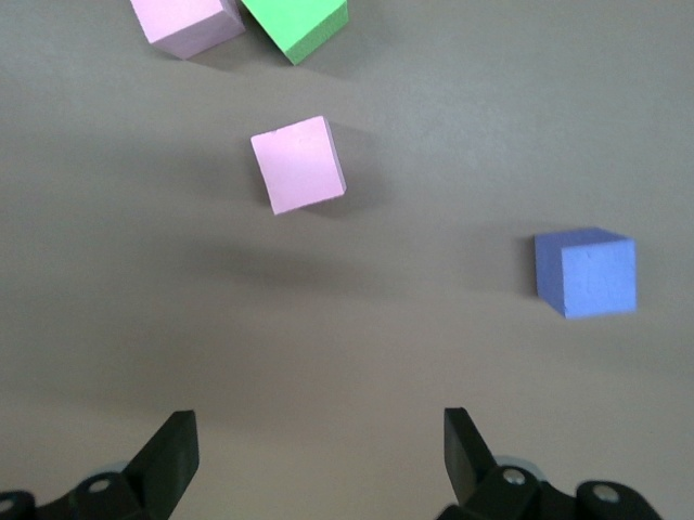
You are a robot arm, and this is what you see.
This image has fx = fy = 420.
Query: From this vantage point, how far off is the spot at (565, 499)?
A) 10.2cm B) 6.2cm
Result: A
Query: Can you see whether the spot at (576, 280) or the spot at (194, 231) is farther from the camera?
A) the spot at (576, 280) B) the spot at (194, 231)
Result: B
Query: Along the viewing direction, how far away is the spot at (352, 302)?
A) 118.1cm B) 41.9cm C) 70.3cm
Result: B
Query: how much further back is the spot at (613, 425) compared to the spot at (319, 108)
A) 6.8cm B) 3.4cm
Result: A
